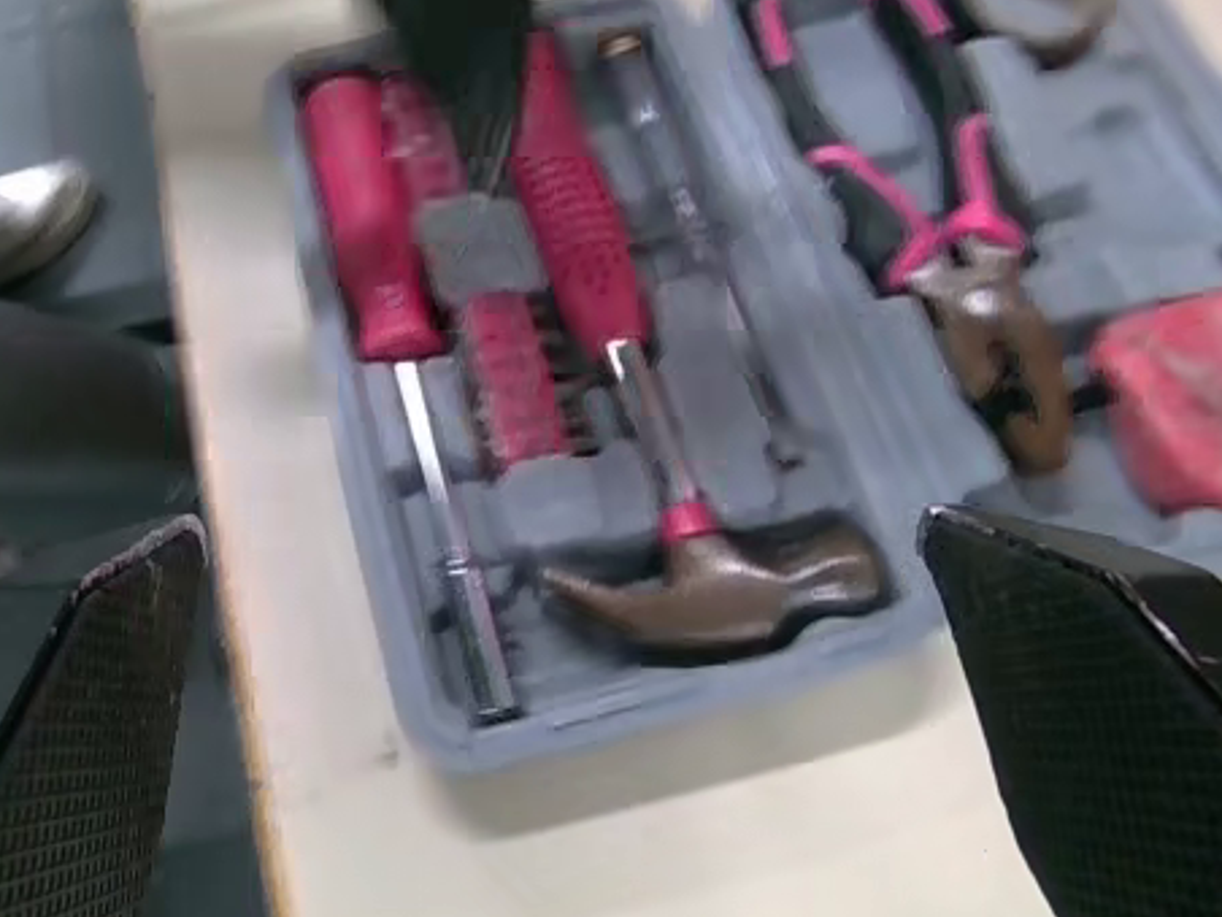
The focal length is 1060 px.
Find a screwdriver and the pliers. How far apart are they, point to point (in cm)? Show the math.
Screwdriver: at (363, 190), depth ≈ 27.7 cm
Pliers: at (958, 258), depth ≈ 26.4 cm
Difference across the image ≈ 15.3 cm
Depth difference = 27.7 - 26.4 = 1.3 cm
Total distance = sqrt(difference across the image^2 + depth difference^2) = sqrt(15.3^2 + 1.3^2) = 15.4 cm
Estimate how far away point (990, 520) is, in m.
0.095
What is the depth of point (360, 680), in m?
0.246
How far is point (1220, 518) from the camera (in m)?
0.236
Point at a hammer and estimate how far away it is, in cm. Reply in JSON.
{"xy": [723, 601], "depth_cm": 23.1}
